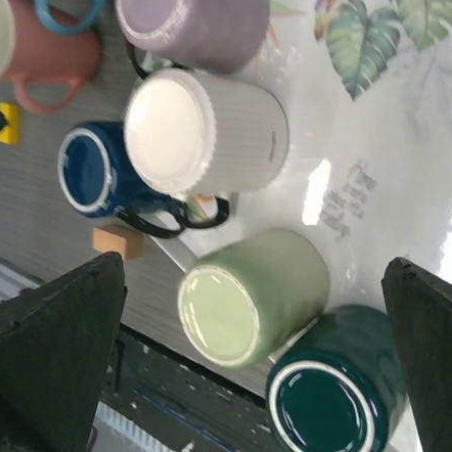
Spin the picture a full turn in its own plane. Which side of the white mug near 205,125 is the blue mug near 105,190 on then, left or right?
Left.

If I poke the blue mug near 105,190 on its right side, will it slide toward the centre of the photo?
No.

